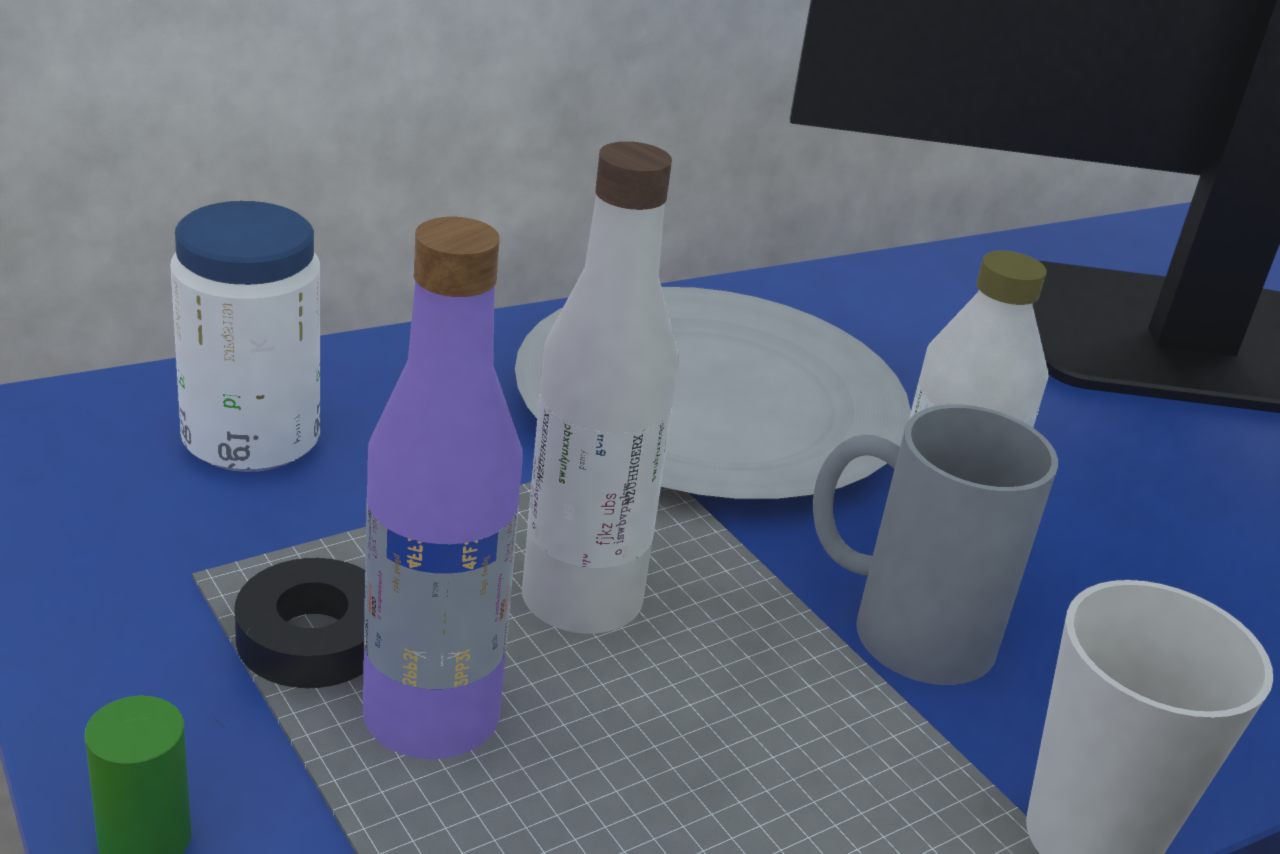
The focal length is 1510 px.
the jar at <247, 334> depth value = 74.5 cm
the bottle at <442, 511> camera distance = 56.7 cm
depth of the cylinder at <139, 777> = 54.7 cm
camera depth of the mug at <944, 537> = 67.5 cm
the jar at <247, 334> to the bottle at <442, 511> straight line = 22.9 cm
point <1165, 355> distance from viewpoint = 100.7 cm
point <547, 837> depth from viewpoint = 60.9 cm
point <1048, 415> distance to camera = 94.3 cm
